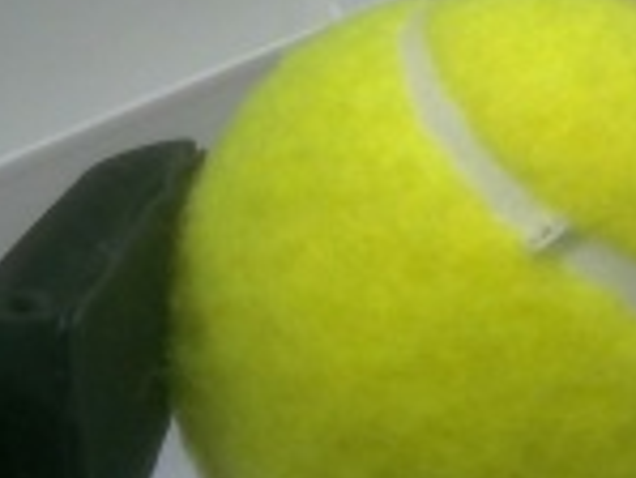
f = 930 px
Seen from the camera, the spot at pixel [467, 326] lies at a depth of 7.0 cm.
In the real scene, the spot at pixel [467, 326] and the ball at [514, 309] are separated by 0.4 cm, point to point.
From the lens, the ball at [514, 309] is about 6.9 cm away.
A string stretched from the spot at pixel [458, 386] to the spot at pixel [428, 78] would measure 2.4 cm.
